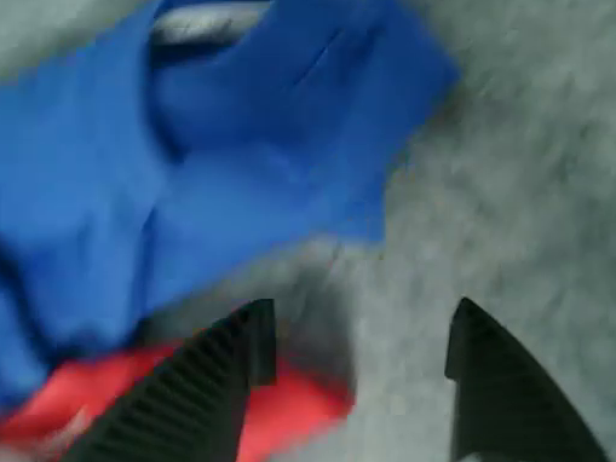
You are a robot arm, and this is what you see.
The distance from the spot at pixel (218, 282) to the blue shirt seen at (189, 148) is 5.5 cm.
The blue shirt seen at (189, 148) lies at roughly 16.5 cm from the camera.
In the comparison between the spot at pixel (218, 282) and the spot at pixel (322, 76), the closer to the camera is the spot at pixel (322, 76).
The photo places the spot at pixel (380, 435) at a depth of 20.6 cm.
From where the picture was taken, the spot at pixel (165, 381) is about 10.1 cm away.
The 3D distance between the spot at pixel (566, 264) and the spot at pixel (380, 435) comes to 9.1 cm.
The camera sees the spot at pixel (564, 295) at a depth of 18.5 cm.
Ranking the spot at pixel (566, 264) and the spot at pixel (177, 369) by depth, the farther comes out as the spot at pixel (566, 264).
